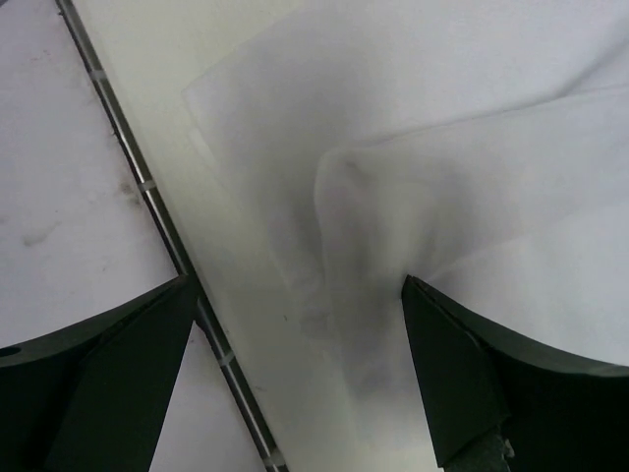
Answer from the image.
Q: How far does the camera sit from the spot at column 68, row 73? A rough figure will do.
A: around 17 cm
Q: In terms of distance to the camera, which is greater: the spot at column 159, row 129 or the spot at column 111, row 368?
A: the spot at column 159, row 129
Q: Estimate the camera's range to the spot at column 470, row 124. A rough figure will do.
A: around 13 cm
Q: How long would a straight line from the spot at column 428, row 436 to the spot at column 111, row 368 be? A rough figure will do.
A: around 15 cm
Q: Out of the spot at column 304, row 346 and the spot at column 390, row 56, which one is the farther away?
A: the spot at column 304, row 346
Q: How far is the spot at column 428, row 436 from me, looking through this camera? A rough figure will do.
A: around 18 cm
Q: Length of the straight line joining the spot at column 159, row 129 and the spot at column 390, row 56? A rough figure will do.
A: around 10 cm
